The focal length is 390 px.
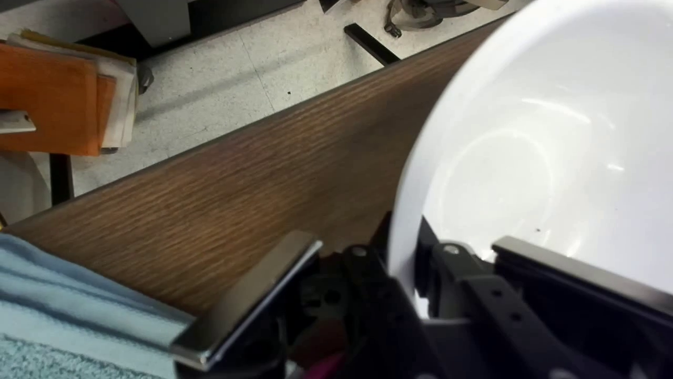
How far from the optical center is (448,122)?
0.135 meters

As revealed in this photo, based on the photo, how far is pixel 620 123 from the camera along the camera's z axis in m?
0.209

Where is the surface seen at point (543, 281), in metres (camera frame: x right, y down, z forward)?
(0.060, 0.026, 0.112)

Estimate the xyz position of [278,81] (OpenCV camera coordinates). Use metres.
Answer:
(-0.127, -0.241, 0.853)

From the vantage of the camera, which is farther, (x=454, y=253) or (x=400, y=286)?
(x=454, y=253)

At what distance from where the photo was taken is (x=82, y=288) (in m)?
0.169

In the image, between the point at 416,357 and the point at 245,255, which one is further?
the point at 245,255

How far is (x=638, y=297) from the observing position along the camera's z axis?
103 millimetres

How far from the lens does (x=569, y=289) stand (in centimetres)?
10.7

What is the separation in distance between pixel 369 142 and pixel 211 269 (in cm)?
10.7

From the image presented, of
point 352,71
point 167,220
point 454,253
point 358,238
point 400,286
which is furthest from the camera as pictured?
point 352,71

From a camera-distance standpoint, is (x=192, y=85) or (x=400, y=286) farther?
(x=192, y=85)

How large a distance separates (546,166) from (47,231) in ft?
0.865

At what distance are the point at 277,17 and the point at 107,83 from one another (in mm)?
364

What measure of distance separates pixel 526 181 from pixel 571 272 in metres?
0.126

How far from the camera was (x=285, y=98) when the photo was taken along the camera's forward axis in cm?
86.3

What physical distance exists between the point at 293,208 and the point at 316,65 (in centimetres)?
72.7

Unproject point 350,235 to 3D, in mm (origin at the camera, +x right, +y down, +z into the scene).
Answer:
(8, 25, 219)

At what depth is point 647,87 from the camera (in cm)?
19.2

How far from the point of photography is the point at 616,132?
0.698ft

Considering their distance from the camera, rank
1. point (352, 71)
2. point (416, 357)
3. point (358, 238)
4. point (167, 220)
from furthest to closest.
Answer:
point (352, 71) > point (358, 238) > point (167, 220) > point (416, 357)

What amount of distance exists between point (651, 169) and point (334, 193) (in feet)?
0.573

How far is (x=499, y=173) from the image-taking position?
0.223m
